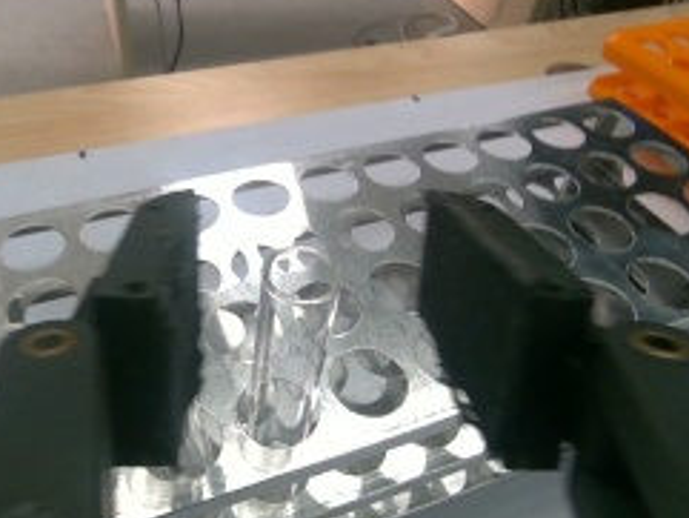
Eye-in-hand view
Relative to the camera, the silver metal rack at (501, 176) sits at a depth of 8.5 in.
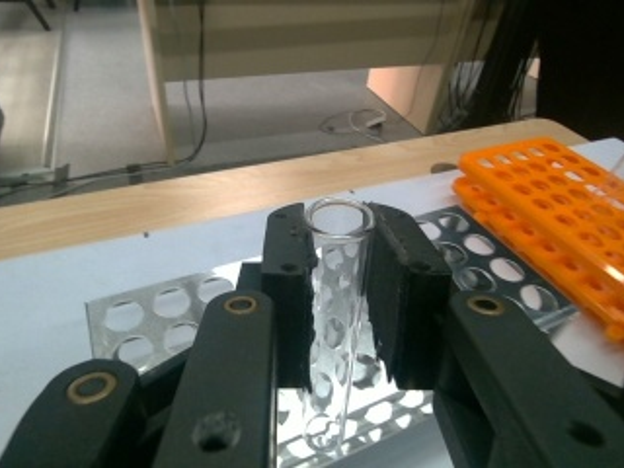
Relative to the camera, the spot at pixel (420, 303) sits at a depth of 3.2 in.
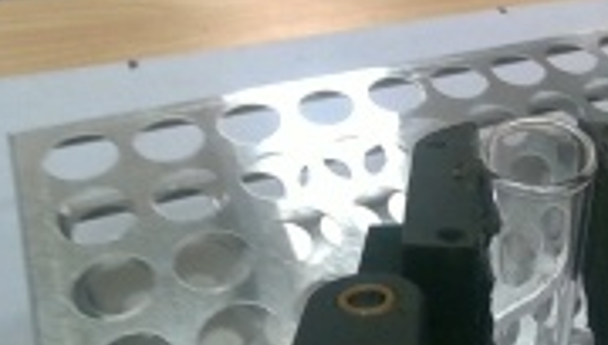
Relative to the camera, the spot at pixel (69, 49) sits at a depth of 16.2 in.
